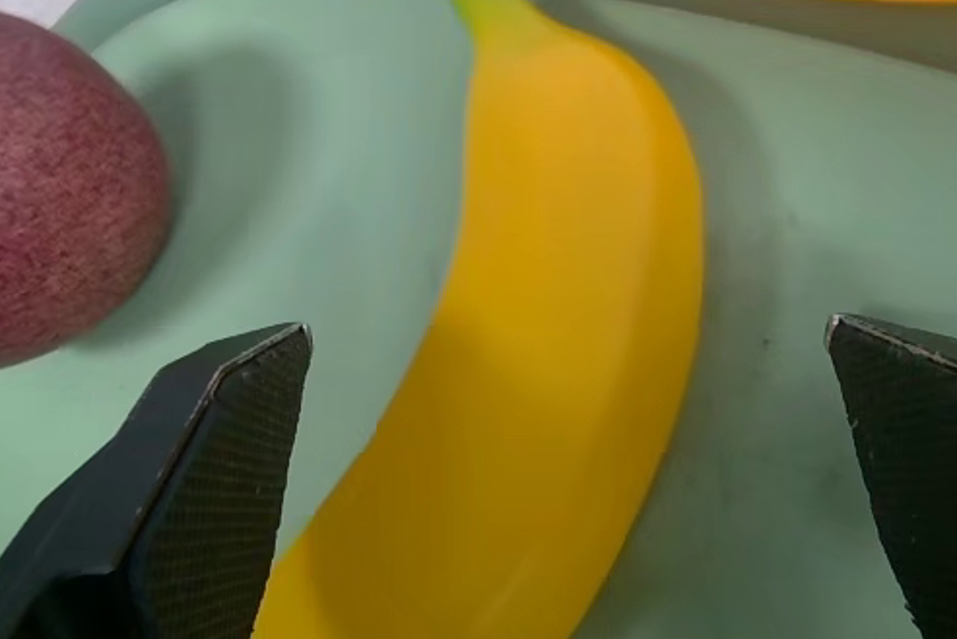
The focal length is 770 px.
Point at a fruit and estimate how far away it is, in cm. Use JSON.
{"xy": [24, 171], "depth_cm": 12.3}
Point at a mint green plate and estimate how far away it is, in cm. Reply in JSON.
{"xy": [891, 189], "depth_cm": 11.1}
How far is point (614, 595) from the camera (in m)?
0.107
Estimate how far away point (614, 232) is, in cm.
10.5
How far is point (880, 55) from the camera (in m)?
0.118
